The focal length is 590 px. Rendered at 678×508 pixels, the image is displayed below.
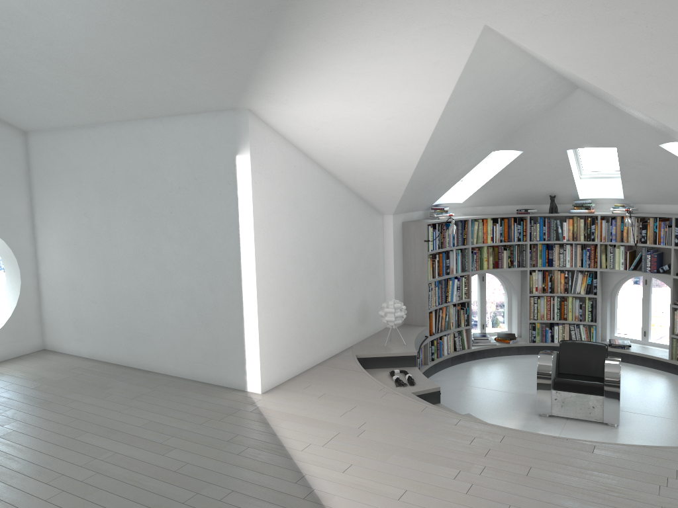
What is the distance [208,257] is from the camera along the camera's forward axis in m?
5.61

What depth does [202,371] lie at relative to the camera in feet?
19.1

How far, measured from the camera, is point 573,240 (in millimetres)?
8323

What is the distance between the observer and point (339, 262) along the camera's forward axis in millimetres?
6599

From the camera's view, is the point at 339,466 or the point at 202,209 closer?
the point at 339,466

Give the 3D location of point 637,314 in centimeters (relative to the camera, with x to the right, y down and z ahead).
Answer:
(1443, 378, 2838)

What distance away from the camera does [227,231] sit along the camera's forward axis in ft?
17.9

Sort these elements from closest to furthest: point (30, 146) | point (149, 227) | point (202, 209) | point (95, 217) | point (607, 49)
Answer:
1. point (607, 49)
2. point (202, 209)
3. point (149, 227)
4. point (95, 217)
5. point (30, 146)

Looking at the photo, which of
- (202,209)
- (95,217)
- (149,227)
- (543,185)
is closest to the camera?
(202,209)

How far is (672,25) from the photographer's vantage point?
10.5ft

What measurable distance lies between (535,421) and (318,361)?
242 cm

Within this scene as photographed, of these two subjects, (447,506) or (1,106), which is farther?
(1,106)

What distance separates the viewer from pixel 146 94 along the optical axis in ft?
17.3

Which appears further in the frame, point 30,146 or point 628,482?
point 30,146

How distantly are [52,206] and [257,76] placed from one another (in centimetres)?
357

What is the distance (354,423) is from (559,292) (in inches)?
191

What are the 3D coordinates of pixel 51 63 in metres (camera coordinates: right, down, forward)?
(-2.46, -1.48, 5.02)

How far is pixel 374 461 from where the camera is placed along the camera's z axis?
411 centimetres

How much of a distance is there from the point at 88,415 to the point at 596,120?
6.14 metres

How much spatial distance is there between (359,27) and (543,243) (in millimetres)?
5593

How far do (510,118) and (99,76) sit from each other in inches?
155

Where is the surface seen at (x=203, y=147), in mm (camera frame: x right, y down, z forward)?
(-1267, -830, 5494)

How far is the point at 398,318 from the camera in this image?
6.81 meters
